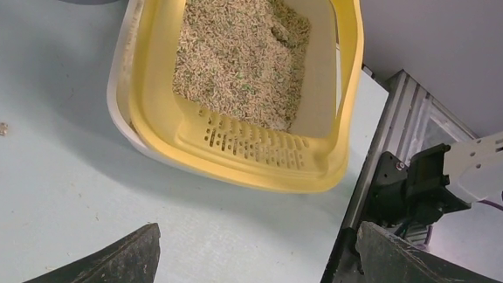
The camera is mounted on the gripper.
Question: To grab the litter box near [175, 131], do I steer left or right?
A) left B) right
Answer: A)

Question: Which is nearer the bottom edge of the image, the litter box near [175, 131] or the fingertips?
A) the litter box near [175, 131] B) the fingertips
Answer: B)

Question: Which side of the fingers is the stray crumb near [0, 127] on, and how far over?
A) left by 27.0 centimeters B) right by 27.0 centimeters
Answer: A)

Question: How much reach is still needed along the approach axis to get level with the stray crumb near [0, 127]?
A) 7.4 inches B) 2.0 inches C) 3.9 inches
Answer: A)

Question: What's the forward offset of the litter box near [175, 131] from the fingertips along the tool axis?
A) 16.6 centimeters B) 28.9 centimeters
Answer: A)

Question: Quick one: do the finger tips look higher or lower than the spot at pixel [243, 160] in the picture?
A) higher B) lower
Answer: B)

